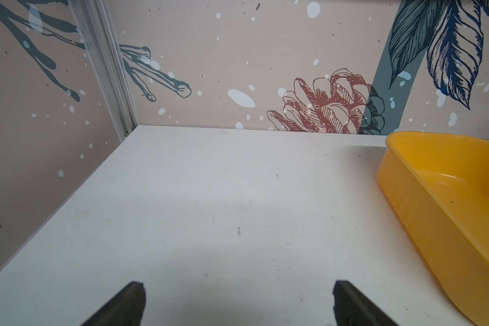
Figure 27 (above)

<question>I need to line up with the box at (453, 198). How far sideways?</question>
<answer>30.9 centimeters right</answer>
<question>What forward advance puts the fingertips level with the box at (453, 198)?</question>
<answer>18.1 centimeters</answer>
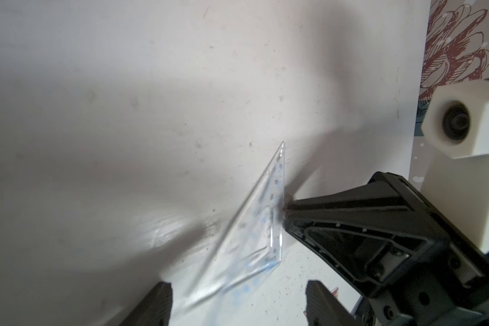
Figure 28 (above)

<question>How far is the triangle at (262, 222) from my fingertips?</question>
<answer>5.1 centimeters</answer>
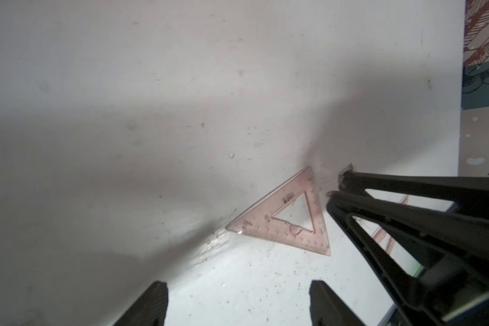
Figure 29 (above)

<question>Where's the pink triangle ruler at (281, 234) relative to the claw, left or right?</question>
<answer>Right</answer>
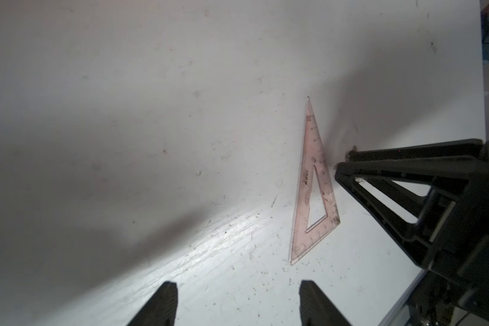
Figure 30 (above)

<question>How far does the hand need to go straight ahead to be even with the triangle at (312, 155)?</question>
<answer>10.6 centimeters</answer>
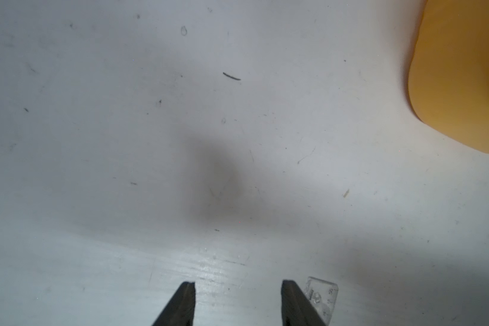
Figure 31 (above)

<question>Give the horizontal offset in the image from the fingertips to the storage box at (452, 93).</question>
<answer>15.5 centimeters right</answer>
